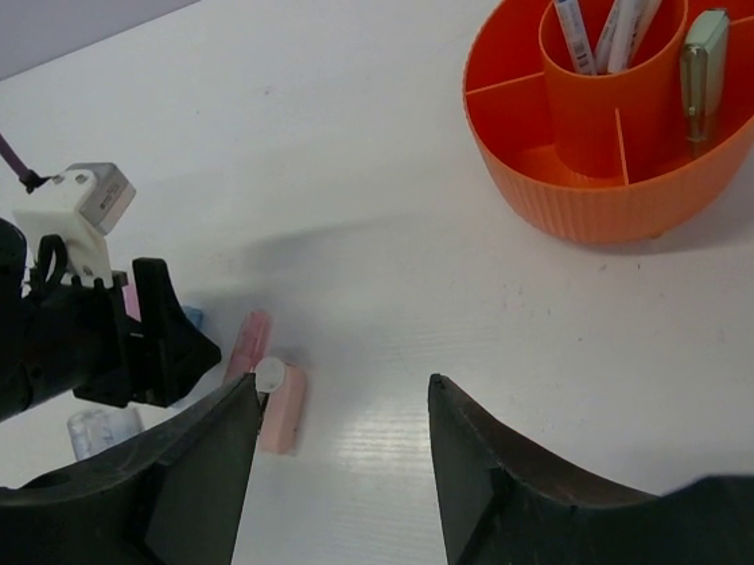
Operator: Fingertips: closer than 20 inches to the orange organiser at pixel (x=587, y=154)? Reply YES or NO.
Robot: YES
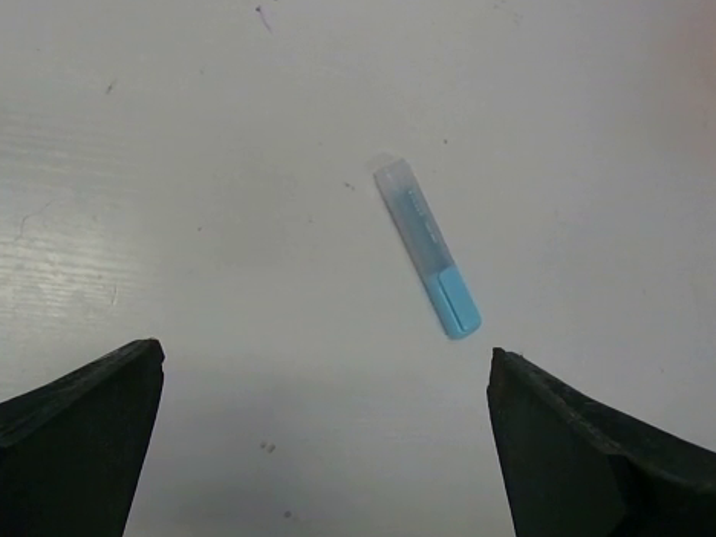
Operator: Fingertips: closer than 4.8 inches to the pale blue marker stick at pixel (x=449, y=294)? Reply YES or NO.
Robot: NO
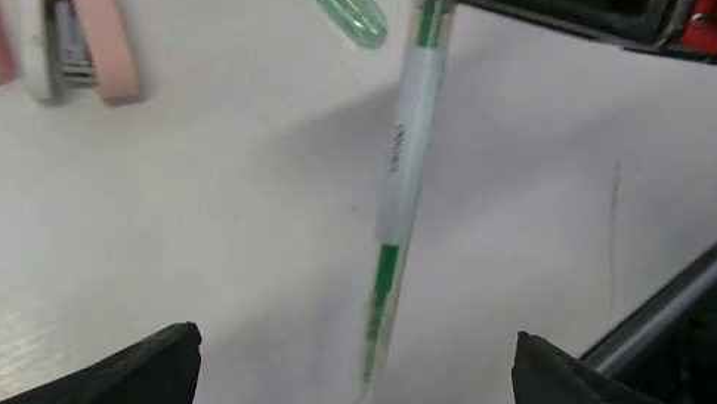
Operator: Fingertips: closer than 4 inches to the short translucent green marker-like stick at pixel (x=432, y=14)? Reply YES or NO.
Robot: YES
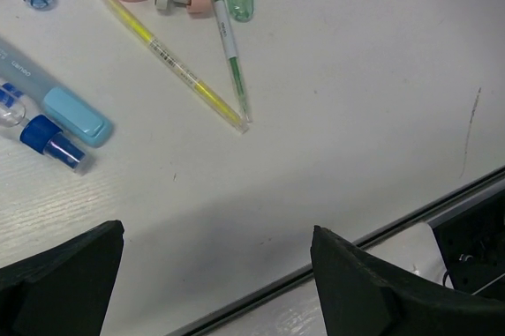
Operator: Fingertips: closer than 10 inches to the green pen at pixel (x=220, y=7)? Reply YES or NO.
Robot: YES
